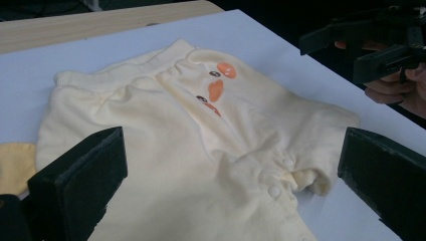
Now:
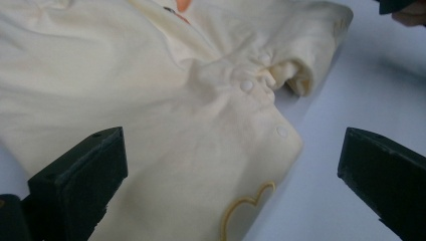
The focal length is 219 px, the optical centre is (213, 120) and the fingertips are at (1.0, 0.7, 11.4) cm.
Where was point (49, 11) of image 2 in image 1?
[110, 103]
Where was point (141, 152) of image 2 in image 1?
out of view
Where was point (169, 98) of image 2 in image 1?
[202, 193]
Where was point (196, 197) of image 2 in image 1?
out of view
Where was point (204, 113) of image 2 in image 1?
[236, 216]
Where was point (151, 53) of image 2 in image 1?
[188, 146]
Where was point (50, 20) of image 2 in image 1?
[109, 110]
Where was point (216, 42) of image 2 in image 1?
[242, 135]
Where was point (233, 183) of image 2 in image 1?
out of view
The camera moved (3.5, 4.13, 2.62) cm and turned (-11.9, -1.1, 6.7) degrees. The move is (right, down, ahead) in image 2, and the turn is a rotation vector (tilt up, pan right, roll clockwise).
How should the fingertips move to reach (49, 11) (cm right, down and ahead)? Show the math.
Match in image 1: (110, 103)
Lens distortion: small
With the camera's turn undone = (110, 103) rotated by (11.9, 1.1, -6.7) degrees = (108, 69)
Disparity in x = 108 - 49 = 59 px
Pixels from centre = 108 - 213 = -105 px
Depth = (focal length * move right - pixels from centre * move ahead) / disparity = (219 * 3.5 - (-105) * 2.62) / 59 = (766.5 - (-275.1)) / 59 = 1041.6 / 59 = 17.7 cm
Right of the camera: about -13.4 cm
Down from the camera: about -9.0 cm
Offset = (right, down, depth) - fingertips = (-13.4, -9.0, 17.7) - (1.0, 0.7, 11.4) = (-14.4, -9.7, 6.3) cm
Is that point where the fingertips would close? no
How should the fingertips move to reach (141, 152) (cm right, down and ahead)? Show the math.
Match in image 1: out of view, so can't triangulate
Depth by eye: about 13.9 cm
Right of the camera = (x - centre x) * depth / focal length = (141 - 213) * 13.9 / 219 = -4.6 cm
Down from the camera = (y - centre y) * depth / focal length = (152 - 120) * 13.9 / 219 = 2.0 cm
Offset = (right, down, depth) - fingertips = (-4.6, 2.0, 13.9) - (1.0, 0.7, 11.4) = (-5.6, 1.3, 2.5) cm
Is that point where the fingertips would close? no
